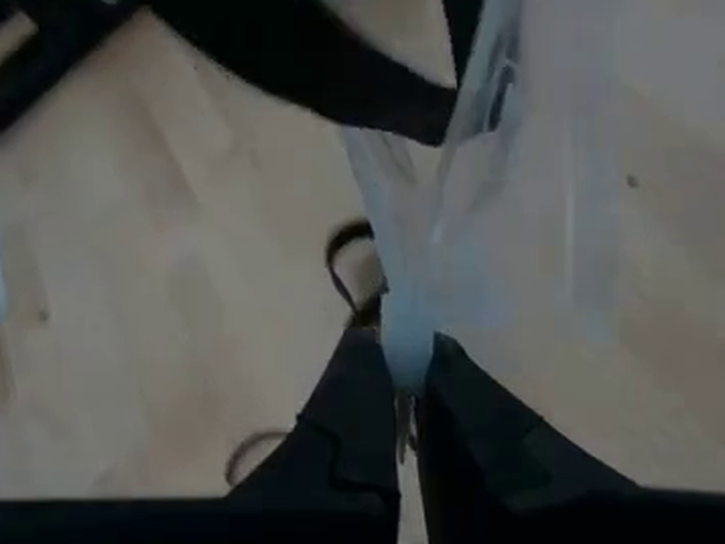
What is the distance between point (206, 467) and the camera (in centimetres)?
32.5

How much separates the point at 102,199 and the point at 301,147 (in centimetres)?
16.6

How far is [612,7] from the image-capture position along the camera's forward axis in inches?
13.44

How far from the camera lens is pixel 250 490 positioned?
0.197ft

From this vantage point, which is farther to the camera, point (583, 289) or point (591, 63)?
point (591, 63)

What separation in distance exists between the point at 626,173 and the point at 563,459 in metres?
0.26

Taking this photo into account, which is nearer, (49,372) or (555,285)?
(555,285)

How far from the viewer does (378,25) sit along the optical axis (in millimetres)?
413

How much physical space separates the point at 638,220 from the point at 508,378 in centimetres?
8.8

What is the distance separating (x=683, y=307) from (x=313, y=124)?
23.3 cm

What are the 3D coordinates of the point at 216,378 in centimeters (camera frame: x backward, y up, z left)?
(-34.8, -5.6, 7.8)

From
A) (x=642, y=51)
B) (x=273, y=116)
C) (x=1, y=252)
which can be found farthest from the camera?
(x=1, y=252)

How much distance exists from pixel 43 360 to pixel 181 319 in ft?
0.37

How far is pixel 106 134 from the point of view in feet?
1.63

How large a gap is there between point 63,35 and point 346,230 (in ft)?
1.21

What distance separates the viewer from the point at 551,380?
10.72 inches

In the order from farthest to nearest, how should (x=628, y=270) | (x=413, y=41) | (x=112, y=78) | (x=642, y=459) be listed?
(x=112, y=78)
(x=413, y=41)
(x=628, y=270)
(x=642, y=459)

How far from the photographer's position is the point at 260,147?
1.355ft

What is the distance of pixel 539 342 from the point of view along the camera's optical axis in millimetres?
281

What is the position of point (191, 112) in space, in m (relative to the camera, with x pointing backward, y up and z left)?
(-0.461, 0.114, 0.121)

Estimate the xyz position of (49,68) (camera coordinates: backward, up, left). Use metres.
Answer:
(-0.564, 0.181, 0.277)

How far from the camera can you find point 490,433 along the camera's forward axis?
71 millimetres

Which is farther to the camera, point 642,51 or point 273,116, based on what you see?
point 273,116
